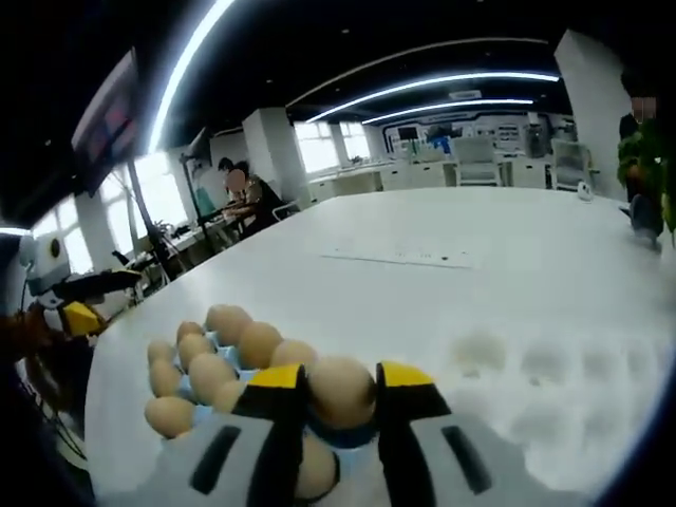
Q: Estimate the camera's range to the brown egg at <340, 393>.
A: 8.2 cm
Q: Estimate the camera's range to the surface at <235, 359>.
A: 16.0 cm
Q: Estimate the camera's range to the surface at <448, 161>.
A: 201.9 cm
